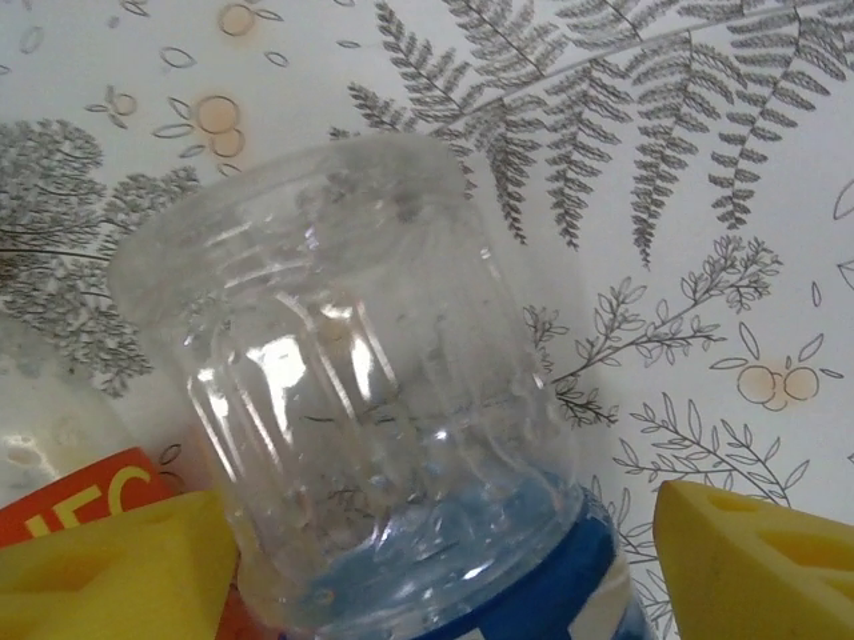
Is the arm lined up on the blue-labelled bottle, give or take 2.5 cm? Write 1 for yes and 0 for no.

0

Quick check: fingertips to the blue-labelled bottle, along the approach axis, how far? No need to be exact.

About 4 cm

